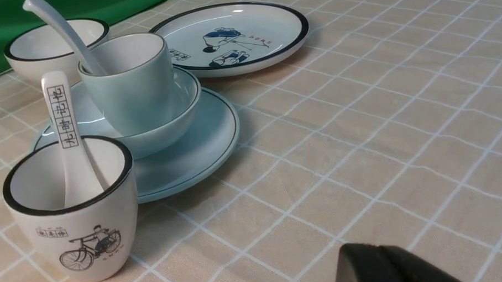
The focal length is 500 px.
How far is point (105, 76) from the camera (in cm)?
37.0
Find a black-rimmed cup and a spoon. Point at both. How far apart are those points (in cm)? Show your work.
Black-rimmed cup: pixel (81, 235), depth: about 27.8 cm
Spoon: pixel (37, 5), depth: about 36.2 cm
Offset in the image plane: about 16.0 cm
Depth offset = 36.2 - 27.8 = 8.4 cm
Distance = sqrt(offset in the image plane^2 + depth offset^2) = sqrt(16.0^2 + 8.4^2) = 18.1 cm
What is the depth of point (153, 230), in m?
0.36
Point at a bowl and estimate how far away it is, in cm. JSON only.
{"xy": [32, 61], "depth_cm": 49.9}
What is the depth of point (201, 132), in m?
0.43
